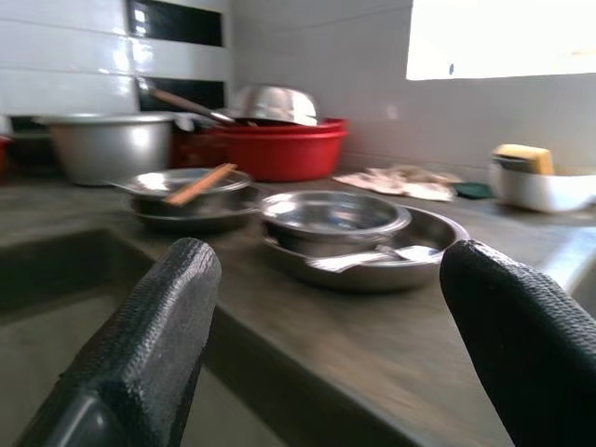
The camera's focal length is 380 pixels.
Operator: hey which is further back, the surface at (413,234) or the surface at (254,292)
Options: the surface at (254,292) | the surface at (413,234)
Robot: the surface at (413,234)
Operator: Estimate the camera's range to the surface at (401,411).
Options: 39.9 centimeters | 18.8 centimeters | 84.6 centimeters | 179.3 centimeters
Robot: 18.8 centimeters
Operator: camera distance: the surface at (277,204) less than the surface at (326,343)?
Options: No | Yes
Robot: No
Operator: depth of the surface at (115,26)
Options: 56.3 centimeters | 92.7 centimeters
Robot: 92.7 centimeters
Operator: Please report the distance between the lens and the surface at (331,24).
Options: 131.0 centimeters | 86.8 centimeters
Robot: 86.8 centimeters
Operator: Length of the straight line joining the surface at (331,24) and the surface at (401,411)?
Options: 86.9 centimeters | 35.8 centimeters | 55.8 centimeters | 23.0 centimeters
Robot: 86.9 centimeters
